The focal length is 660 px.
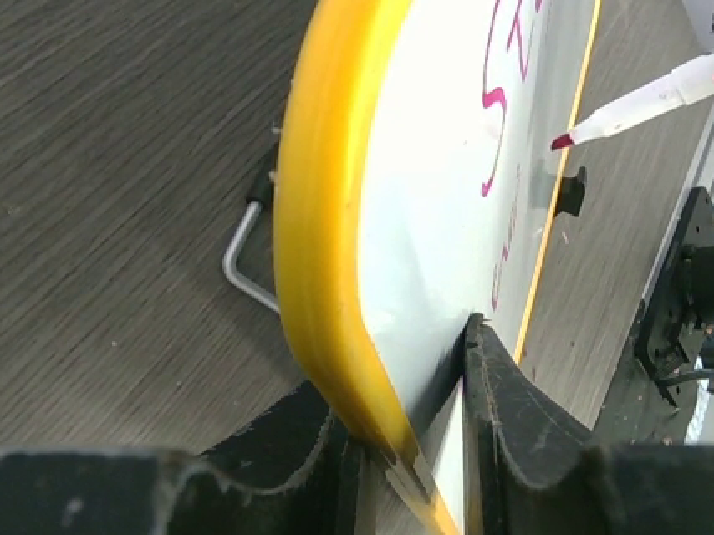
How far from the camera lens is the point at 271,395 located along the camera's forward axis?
251 millimetres

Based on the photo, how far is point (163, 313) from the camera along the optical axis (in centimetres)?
22.8

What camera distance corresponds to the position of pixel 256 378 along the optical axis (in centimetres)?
24.8

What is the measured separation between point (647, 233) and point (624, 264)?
0.05m

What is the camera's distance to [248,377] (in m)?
0.25

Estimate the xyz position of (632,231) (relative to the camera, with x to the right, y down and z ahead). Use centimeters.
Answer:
(20.2, -2.6, 46.2)

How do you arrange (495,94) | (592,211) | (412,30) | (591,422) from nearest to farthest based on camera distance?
(412,30), (495,94), (591,422), (592,211)

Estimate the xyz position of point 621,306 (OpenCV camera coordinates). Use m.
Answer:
(0.182, 0.027, 0.437)

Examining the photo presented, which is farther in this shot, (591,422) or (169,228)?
(591,422)

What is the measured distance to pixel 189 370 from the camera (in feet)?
0.76

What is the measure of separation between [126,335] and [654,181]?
427mm

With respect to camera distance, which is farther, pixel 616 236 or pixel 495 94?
pixel 616 236

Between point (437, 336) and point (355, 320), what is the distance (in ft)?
0.15

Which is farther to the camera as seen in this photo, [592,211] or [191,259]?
[592,211]

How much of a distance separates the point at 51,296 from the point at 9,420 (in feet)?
0.12

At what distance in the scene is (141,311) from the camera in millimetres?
224

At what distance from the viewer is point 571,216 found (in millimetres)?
407

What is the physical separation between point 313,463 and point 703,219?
54.8 centimetres

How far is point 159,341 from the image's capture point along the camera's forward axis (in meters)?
0.23

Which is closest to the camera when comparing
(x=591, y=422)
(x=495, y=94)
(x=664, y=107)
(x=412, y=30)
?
(x=412, y=30)

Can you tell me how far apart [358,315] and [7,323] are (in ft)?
0.51

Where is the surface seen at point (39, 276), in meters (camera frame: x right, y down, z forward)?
(-0.094, 0.003, 0.205)

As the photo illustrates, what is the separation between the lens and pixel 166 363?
0.23 meters
